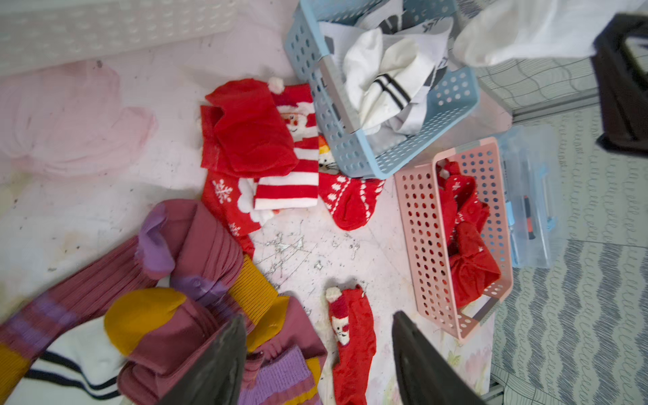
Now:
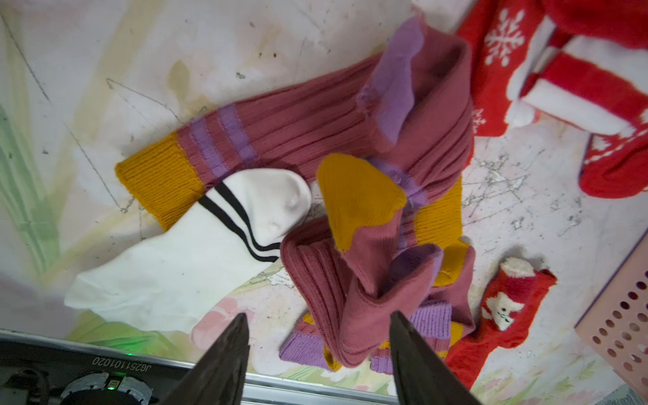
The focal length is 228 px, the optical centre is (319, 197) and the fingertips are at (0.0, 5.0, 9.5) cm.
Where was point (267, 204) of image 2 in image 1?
[92, 347]
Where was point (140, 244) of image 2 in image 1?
out of view
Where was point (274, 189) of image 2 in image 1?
[95, 334]
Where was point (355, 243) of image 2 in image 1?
[143, 345]
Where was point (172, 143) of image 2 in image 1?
out of view
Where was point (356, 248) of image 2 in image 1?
[143, 348]
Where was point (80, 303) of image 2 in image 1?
out of view
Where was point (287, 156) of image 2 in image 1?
[106, 305]
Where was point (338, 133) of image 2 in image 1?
[138, 275]
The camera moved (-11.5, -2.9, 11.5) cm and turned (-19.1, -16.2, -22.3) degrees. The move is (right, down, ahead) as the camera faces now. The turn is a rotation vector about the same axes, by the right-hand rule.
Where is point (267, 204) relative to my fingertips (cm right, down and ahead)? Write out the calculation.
Match in image 1: (92, 347)
Lens distortion: small
With the camera's turn undone = (92, 347) rotated by (19.1, 16.2, 22.3) degrees = (190, 180)
Parallax in x = 190 - 267 = -77 px
Pixels from centre = 190 - 319 = -129 px
Depth = (focal length · move right - pixels from centre · move ahead) / parallax = (228 · (-11.5) - (-129) · 11.5) / (-77) = (-2622 - (-1483.5)) / (-77) = -1138.5 / (-77) = 14.8 cm
Right of the camera = (x - centre x) · depth / focal length = (267 - 319) · 14.8 / 228 = -3.4 cm
Down from the camera = (y - centre y) · depth / focal length = (204 - 197) · 14.8 / 228 = 0.5 cm
Offset = (right, down, depth) - fingertips = (-3.4, 0.5, 14.8) - (0.0, 5.0, 9.5) = (-3.4, -4.5, 5.3) cm
If I closed now, would that point be between the fingertips? no
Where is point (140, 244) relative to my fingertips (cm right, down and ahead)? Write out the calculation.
Match in image 1: out of view, so can't triangulate
Estimated depth ≈ 15.9 cm
Right of the camera ≈ -12.5 cm
Down from the camera ≈ 3.1 cm
Offset = (right, down, depth) - fingertips = (-12.5, 3.1, 15.9) - (0.0, 5.0, 9.5) = (-12.5, -1.9, 6.4) cm
If I closed now, would that point be between the fingertips? no
